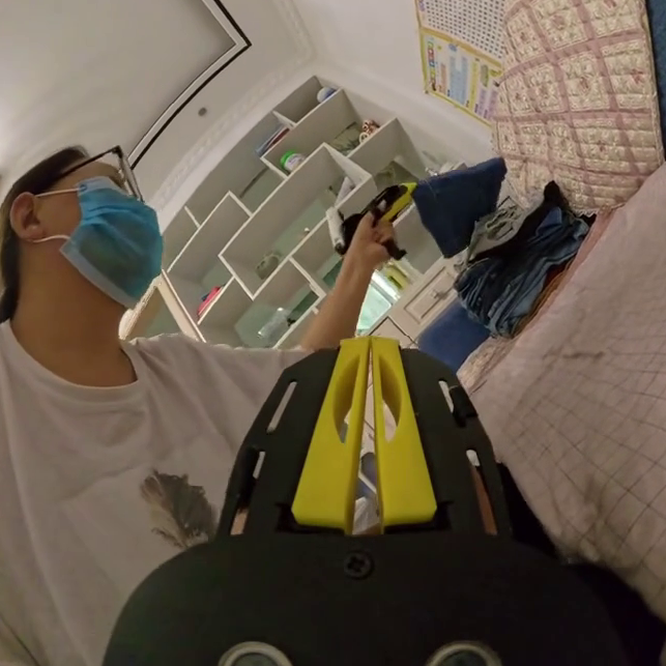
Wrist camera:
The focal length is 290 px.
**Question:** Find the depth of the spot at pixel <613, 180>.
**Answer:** ~65.1 centimetres

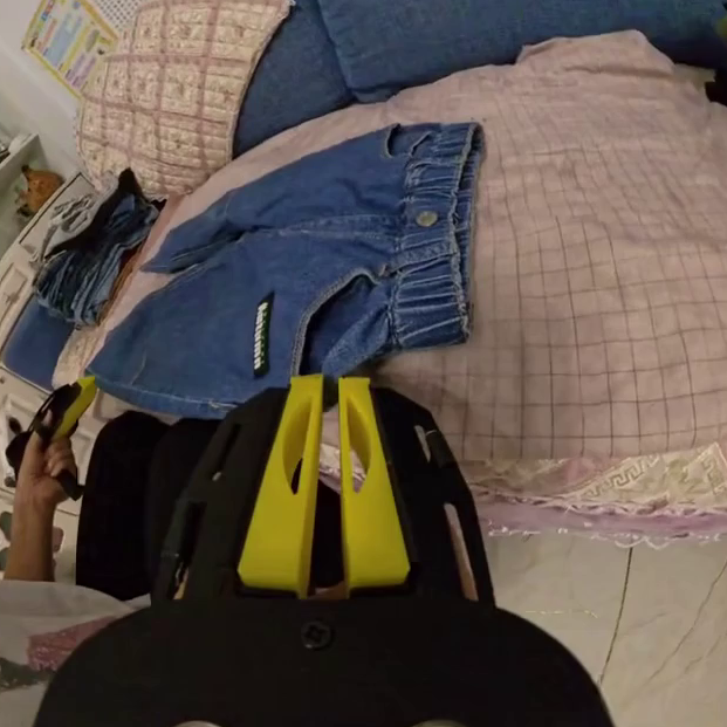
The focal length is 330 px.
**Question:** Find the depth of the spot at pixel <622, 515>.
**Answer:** ~28.2 centimetres

